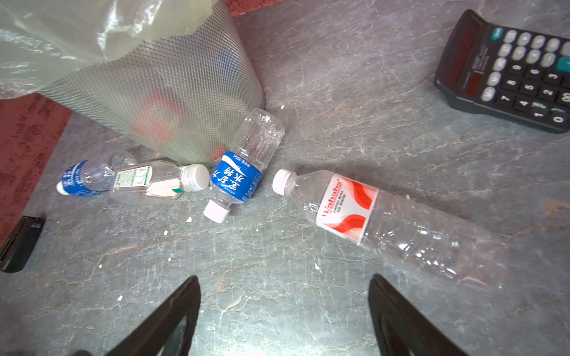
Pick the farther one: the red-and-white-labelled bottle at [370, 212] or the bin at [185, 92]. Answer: The bin
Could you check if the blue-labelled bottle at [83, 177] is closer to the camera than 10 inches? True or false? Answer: False
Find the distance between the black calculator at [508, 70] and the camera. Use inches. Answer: Around 9.4 inches
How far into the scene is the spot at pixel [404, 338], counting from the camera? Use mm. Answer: Around 68 millimetres
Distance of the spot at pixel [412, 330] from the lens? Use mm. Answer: Around 63 millimetres
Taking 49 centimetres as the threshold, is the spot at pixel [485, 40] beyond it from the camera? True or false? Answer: False
